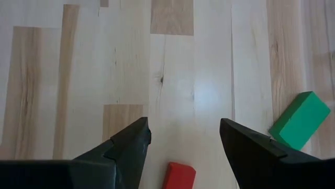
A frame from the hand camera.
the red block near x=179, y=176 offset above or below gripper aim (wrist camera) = 64 millimeters down
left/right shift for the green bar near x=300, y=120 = 120 millimeters to the right
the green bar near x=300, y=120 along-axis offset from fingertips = 54 millimeters
